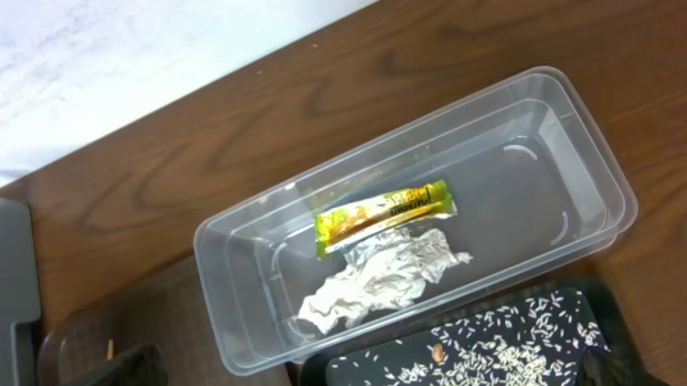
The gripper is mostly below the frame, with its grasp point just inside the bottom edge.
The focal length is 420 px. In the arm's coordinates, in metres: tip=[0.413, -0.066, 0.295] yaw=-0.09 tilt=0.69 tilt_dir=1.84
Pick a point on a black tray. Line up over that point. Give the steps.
Black tray: at (378, 344)
Going straight down, the gripper lands at: (458, 335)
Gap right in the picture: about -0.073 m
Gap up in the picture: about -0.010 m
Picture right, in the arm's axes = (cos(yaw), sin(yaw)) = (cos(-0.09), sin(-0.09)) = (0.996, -0.090)
Picture up, in the arm's axes = (-sin(yaw), cos(yaw)) = (0.090, 0.996)
Move = gap right * picture right + gap up * picture up = -0.073 * (0.996, -0.090) + (-0.010) * (0.090, 0.996) = (-0.074, -0.003) m
New position = tip + move = (0.413, -0.066) + (-0.074, -0.003) = (0.339, -0.069) m
Distance to move = sqrt((-0.074)^2 + (-0.003)^2) = 0.074 m
Lined up before moving (within 0.02 m)? 0.074 >= 0.02, so no
